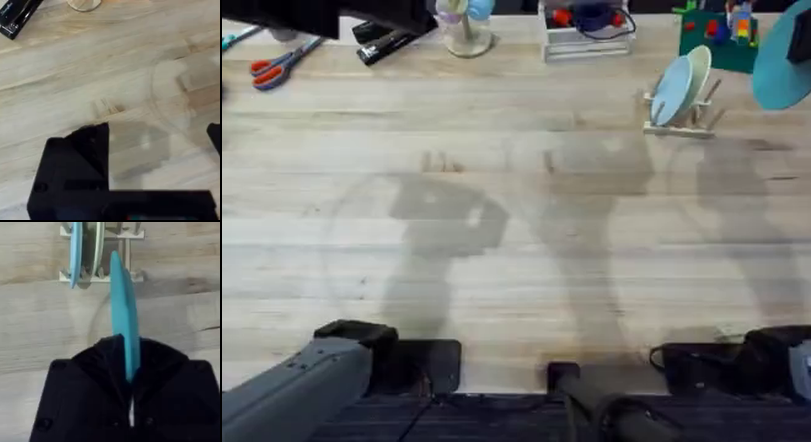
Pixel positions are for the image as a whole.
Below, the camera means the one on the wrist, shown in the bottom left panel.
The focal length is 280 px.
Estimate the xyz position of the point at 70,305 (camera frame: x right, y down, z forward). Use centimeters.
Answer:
(-6.1, -4.1, 44.4)

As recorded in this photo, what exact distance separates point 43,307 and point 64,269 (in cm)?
6.7

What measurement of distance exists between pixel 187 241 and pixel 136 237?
0.276ft

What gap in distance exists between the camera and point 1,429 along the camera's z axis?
45.2 centimetres

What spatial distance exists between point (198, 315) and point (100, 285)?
16.2 centimetres

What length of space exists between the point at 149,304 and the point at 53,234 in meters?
0.18

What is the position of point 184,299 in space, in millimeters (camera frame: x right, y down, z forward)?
(118, -52, 443)

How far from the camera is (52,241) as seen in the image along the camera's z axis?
0.44 m

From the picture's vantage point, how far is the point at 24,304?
0.44 meters

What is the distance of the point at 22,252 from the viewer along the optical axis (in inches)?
17.35

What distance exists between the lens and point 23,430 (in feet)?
1.48

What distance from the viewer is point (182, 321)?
444 millimetres

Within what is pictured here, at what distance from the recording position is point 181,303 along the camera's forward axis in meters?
0.44

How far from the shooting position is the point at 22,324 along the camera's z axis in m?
0.45
